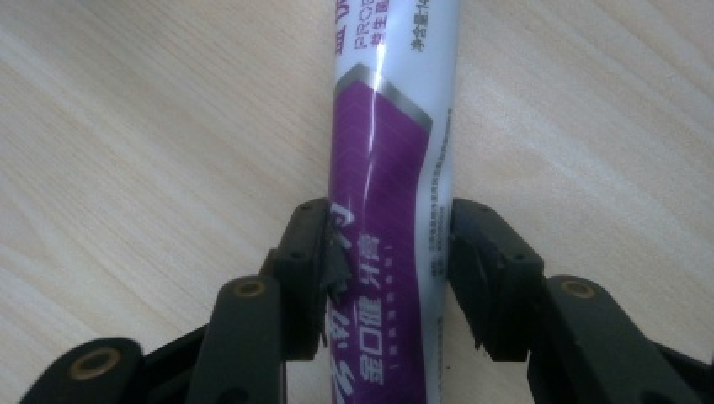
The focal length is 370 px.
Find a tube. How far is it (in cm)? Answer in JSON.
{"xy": [394, 37], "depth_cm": 7.8}
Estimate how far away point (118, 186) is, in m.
0.133
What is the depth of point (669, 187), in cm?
11.3
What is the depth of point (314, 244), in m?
0.076
